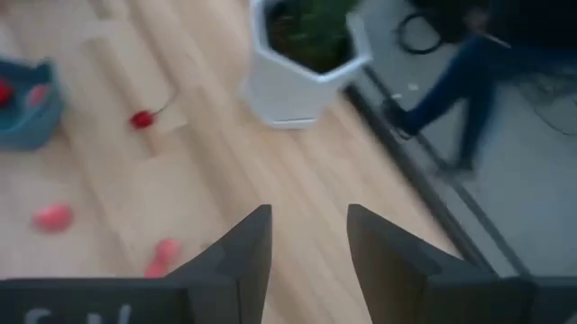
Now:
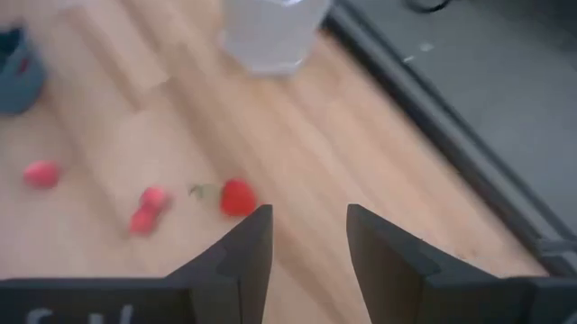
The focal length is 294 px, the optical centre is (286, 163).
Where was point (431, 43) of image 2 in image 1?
[419, 83]
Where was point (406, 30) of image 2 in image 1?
[397, 67]
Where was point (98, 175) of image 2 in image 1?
[111, 219]
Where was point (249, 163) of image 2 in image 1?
hidden
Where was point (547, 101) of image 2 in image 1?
[519, 148]
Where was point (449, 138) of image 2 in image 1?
[444, 202]
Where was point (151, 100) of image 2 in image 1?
[168, 144]
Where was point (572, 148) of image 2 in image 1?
[537, 195]
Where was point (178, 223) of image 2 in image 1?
hidden
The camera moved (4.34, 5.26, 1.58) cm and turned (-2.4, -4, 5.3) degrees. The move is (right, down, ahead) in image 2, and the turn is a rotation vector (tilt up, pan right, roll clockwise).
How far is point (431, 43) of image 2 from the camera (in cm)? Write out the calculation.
Same point in image 1: (419, 83)
Lens distortion: small
Without the rotation = (419, 83) rotated by (2.4, 4, -5.3) degrees = (438, 53)
Parallax in y = 53 - 43 = 10 px
Pixels from centre = 53 - 163 = -110 px
Depth = (focal length · move down - pixels from centre · move ahead) / parallax = (294 · 5.26 - (-110) · 1.58) / 10 = (1546.44 - (-173.8)) / 10 = 1720.24 / 10 = 172.0 cm
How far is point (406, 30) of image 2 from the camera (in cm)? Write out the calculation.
Same point in image 1: (397, 67)
Lens distortion: small
Without the rotation = (397, 67) rotated by (2.4, 4, -5.3) degrees = (413, 39)
Parallax in y = 39 - 30 = 9 px, too small to triangulate
Depth ≈ 174.1 cm
